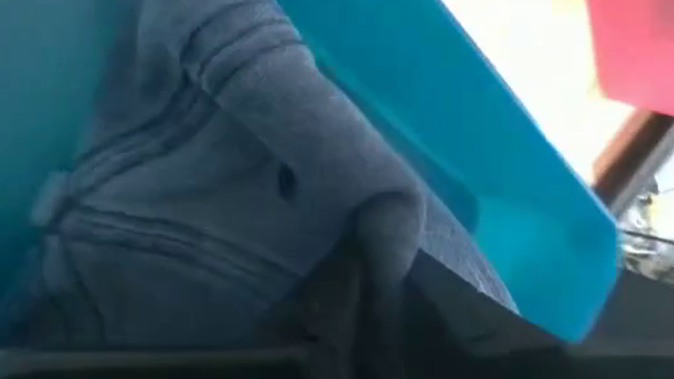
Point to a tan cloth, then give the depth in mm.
This image doesn't seem to have a tan cloth in it.
